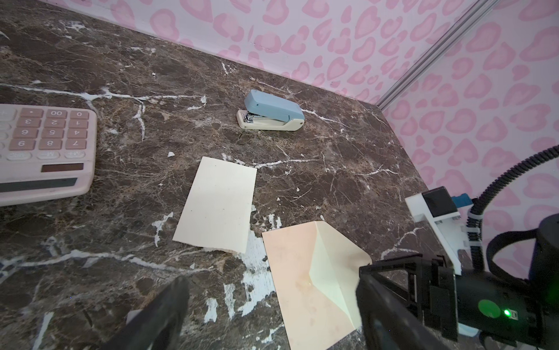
vector from the fingertips to the blue-grey stapler, camera axes (x right, y down, z forward), in mm?
Answer:
(-2, -165, 299)
the fingertips are the origin. camera axes are x right, y down, z forward. where is the envelope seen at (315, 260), in mm?
Answer:
(73, 82, 231)
I'm trying to figure out where the pink calculator is compared to the tips of the gripper fingers. Can you give me x, y, z in mm? The axes follow the camera: x right, y down, z forward.
Answer:
(-262, -93, 135)
